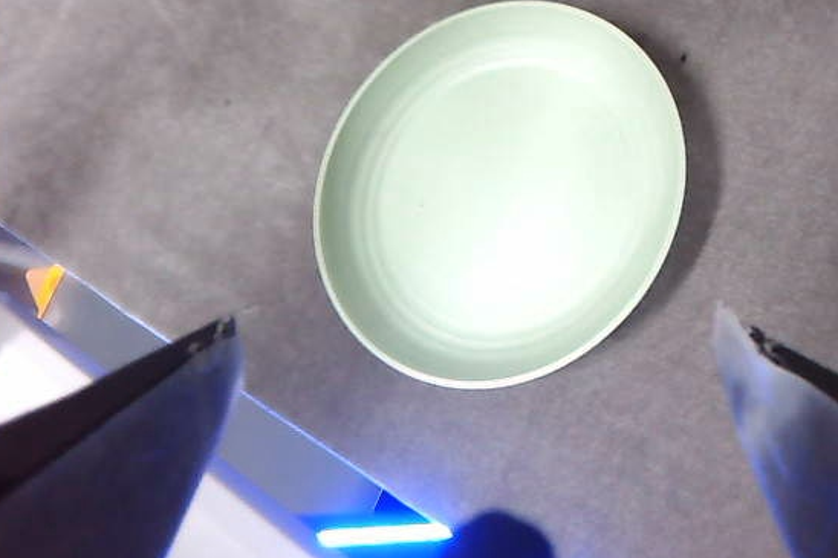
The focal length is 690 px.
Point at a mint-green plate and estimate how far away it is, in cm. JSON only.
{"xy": [500, 182], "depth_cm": 35.5}
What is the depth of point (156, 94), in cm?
49.1
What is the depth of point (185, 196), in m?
0.452
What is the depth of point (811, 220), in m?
0.295
